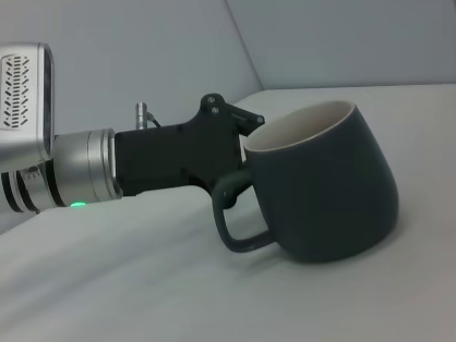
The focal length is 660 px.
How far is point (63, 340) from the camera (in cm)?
50.2
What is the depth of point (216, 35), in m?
0.96
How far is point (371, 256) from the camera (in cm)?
43.4
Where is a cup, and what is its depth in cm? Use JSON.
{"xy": [319, 171], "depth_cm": 43.1}
